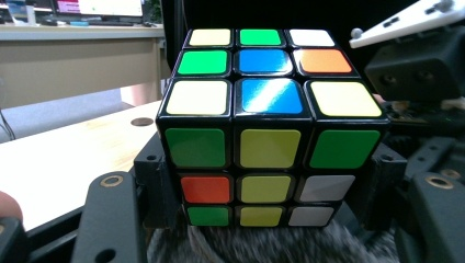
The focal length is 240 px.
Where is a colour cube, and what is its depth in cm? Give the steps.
Position in the image: (273, 122)
Edges: (158, 127), (387, 127)
Size in the image = 387 - 158 = 229 px
Actual size: about 6.4 cm
Depth = focal length * actual size / size in the image = 240 * 6.4 / 229 = 6.7 cm
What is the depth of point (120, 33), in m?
1.624
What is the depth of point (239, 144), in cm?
7.1
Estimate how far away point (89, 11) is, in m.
1.781
